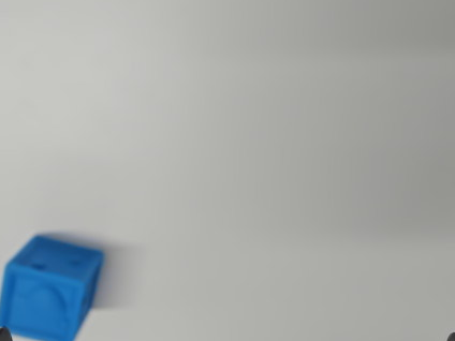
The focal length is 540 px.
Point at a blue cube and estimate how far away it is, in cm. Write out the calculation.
Position in the image: (52, 277)
Endpoints: (36, 338), (60, 241)
Apparent span = sqrt((60 - 36)^2 + (338 - 241)^2) = 100 px
Real span ≈ 7.2 cm
Distance = focal length * real span / apparent span = 540 * 7.2 / 100 = 38.9 cm
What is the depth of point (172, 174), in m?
0.401
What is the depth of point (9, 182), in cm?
40.3
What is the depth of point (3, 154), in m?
0.396
